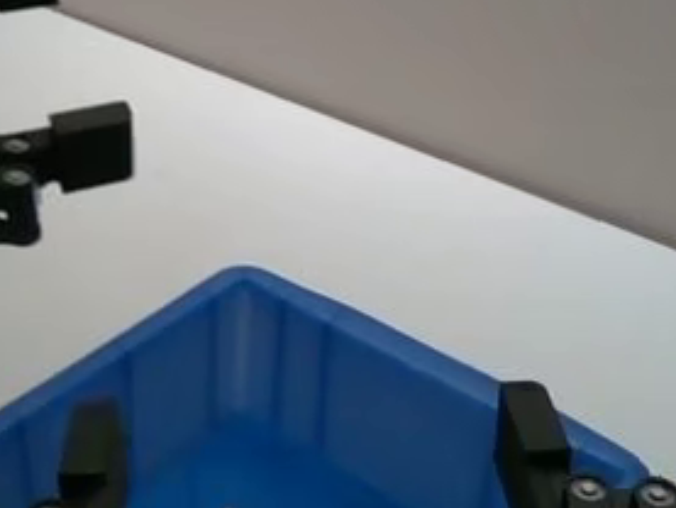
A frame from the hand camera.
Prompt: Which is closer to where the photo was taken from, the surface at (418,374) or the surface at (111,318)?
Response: The surface at (418,374)

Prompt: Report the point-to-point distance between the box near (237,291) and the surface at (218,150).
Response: 24.3 centimeters

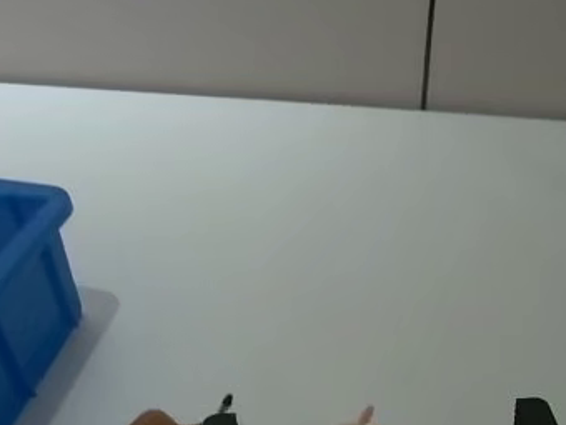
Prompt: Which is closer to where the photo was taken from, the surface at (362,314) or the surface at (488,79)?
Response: The surface at (362,314)

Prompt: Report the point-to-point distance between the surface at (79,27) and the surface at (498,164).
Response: 35.6 centimeters

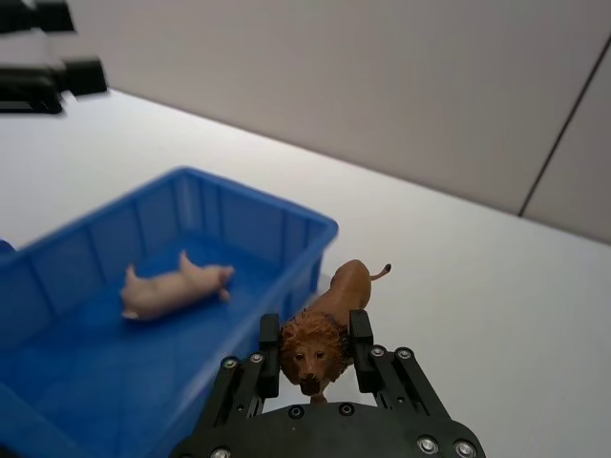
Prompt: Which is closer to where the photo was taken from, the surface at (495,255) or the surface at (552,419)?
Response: The surface at (552,419)

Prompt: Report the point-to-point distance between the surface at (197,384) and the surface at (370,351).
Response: 10.2 centimeters

